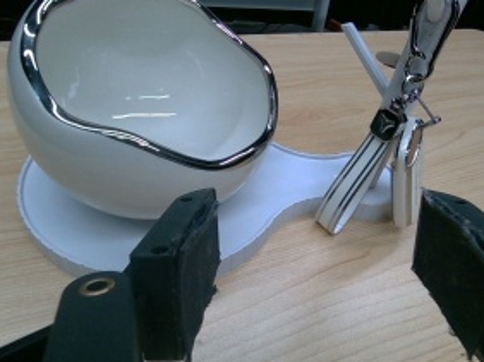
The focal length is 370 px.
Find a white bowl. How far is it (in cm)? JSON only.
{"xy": [143, 88], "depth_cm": 24.0}
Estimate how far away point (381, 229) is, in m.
0.264
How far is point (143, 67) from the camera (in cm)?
24.0
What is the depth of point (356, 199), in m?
0.243
